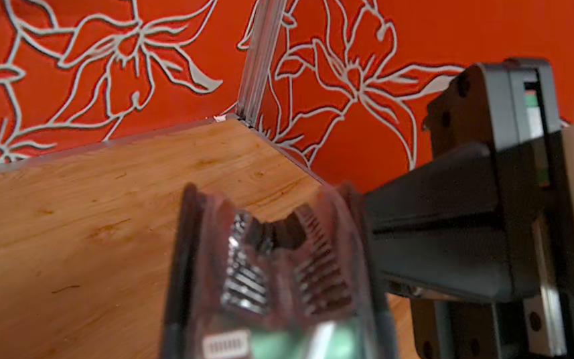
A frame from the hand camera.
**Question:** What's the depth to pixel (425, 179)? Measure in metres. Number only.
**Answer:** 0.139

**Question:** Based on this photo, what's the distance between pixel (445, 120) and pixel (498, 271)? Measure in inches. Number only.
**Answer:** 2.3

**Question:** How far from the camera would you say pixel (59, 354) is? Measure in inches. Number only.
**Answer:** 15.9

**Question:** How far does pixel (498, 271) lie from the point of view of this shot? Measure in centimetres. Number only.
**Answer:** 13.3

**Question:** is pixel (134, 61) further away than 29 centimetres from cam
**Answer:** yep

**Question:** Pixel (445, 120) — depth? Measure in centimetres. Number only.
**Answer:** 16.8

